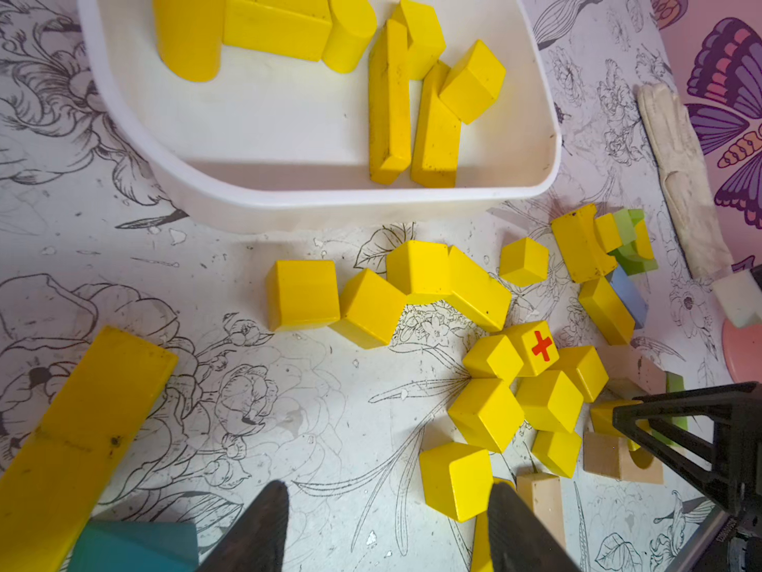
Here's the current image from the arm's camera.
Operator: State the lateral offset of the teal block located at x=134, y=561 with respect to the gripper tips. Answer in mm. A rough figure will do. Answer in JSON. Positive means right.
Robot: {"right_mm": -94}
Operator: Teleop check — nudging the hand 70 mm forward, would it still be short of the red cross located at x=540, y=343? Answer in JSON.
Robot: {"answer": true}
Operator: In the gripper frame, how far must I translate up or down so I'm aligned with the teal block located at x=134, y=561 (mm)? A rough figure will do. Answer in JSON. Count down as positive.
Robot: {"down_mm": 49}
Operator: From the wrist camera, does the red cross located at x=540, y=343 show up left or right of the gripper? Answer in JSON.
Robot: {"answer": "right"}
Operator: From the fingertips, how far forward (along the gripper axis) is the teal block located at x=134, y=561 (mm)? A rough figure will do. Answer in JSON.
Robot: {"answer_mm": 12}
